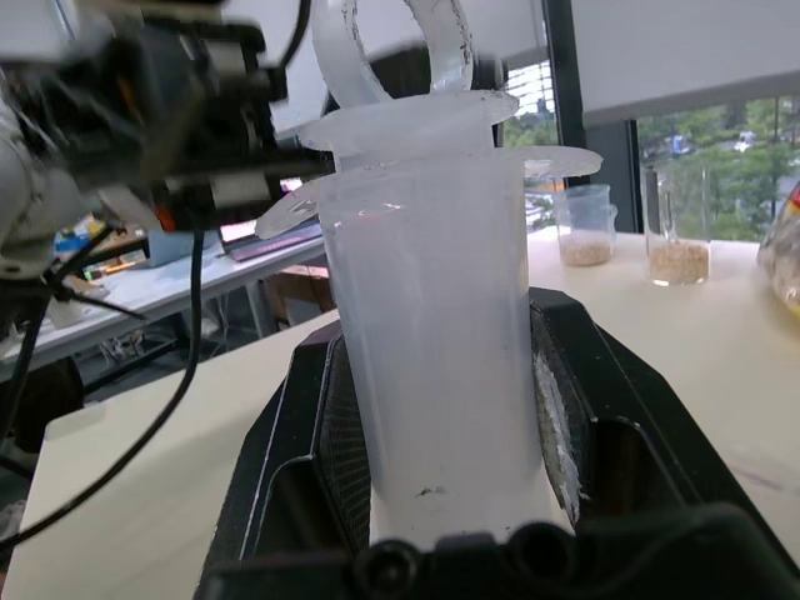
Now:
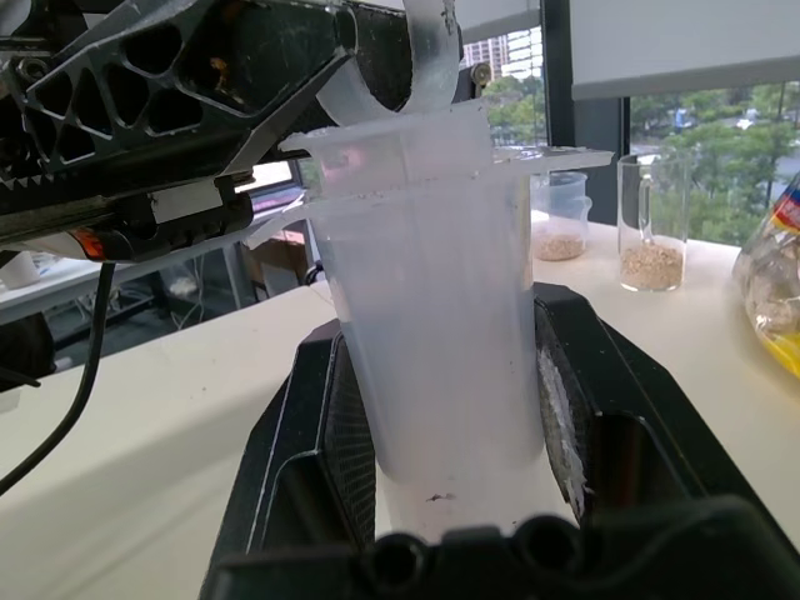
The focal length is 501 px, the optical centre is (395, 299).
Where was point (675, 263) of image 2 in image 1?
[702, 257]
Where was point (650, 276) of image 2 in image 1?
[679, 271]
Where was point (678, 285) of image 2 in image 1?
[705, 278]
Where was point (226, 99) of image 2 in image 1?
moved
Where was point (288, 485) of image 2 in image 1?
on the gripper
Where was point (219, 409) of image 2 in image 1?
hidden
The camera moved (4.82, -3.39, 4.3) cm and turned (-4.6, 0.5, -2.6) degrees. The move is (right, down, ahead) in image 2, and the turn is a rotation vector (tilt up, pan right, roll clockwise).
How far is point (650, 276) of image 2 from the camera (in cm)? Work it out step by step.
Same point in image 1: (679, 271)
Lens distortion: small
Corrected for the turn = (679, 271) rotated by (4.6, -0.5, 2.6) degrees = (677, 244)
Disparity in y = 244 - 276 = -32 px
Pixels from centre = 244 - 299 = -55 px
Depth = (focal length * move down - pixels from centre * move ahead) / disparity = (501 * (-3.39) - (-55) * 4.3) / (-32) = (-1698.39 - (-236.5)) / (-32) = -1461.89 / (-32) = 45.7 cm
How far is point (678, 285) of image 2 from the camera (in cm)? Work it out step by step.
Same point in image 1: (705, 278)
Lens distortion: small
Corrected for the turn = (705, 278) rotated by (4.6, -0.5, 2.6) degrees = (702, 252)
Disparity in y = 252 - 285 = -33 px
Pixels from centre = 252 - 299 = -47 px
Depth = (focal length * move down - pixels from centre * move ahead) / disparity = (501 * (-3.39) - (-47) * 4.3) / (-33) = (-1698.39 - (-202.1)) / (-33) = -1496.29 / (-33) = 45.3 cm
